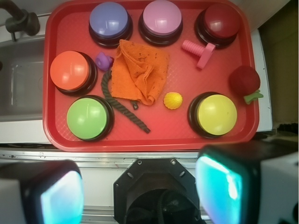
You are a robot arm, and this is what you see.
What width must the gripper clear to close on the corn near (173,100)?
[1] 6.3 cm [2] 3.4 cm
[2]
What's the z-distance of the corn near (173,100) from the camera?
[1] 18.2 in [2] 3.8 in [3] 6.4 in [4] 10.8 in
[4]
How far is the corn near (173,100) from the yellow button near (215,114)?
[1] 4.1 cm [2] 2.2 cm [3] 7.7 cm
[3]
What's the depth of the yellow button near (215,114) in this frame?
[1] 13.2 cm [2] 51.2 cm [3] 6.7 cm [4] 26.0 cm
[4]
